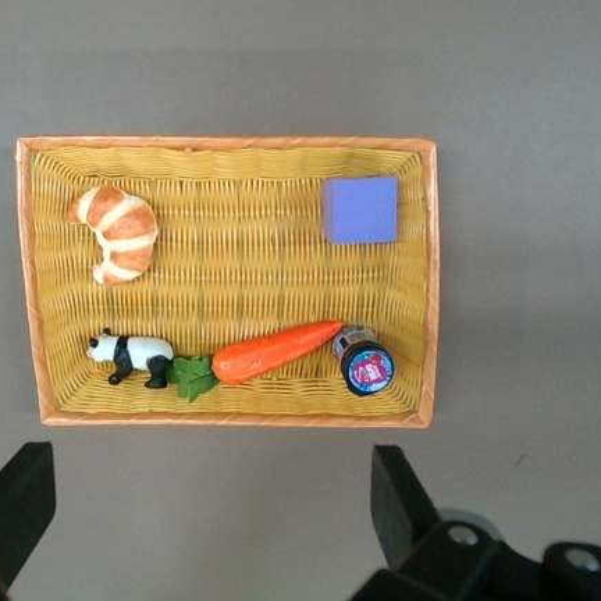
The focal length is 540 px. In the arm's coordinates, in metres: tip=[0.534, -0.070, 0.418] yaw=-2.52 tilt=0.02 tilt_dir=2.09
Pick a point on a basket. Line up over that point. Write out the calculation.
Basket: pixel (244, 267)
Where the gripper would land: (238, 287)
Offset right in the picture ~ 0.007 m
Offset up in the picture ~ 0.022 m
Picture right, in the arm's axes = (cos(yaw), sin(yaw)) = (cos(-2.52), sin(-2.52)) = (-0.813, -0.582)
Picture up, in the arm's axes = (-sin(yaw), cos(yaw)) = (0.582, -0.813)
Move = offset right * picture right + offset up * picture up = 0.007 * (-0.813, -0.582) + 0.022 * (0.582, -0.813) = (0.007, -0.022) m
New position = tip + move = (0.534, -0.070) + (0.007, -0.022) = (0.541, -0.092) m
Length of the move = sqrt(0.007**2 + (-0.022)**2) = 0.023 m
Lined up already (within 0.02 m)? 0.023 >= 0.02, so no
